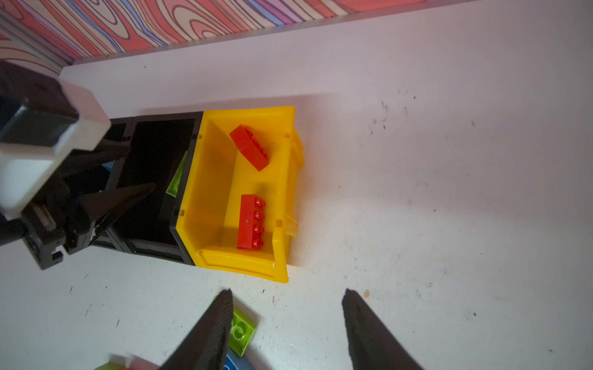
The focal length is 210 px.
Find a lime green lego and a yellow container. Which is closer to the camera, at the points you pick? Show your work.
Lime green lego: at (244, 328), depth: about 24.8 cm
Yellow container: at (223, 176), depth: about 29.1 cm
Depths: 24.8 < 29.1
Answer: lime green lego
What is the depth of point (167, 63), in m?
0.447
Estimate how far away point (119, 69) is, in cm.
49.2
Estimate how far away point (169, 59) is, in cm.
45.0
